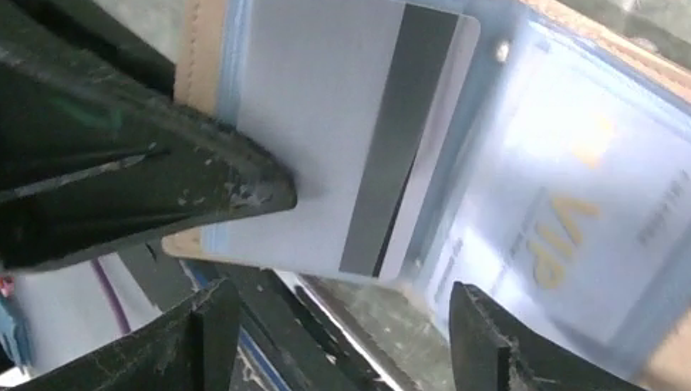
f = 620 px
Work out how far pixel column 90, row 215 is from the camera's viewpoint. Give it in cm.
16.9 centimeters.

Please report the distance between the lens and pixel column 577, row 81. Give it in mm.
134 millimeters.

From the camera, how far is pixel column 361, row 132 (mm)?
163 millimeters.

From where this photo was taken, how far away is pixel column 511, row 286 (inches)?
6.2 inches.

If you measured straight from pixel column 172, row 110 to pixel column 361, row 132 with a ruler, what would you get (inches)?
1.9 inches.

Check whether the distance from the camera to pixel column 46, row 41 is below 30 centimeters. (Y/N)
Y.

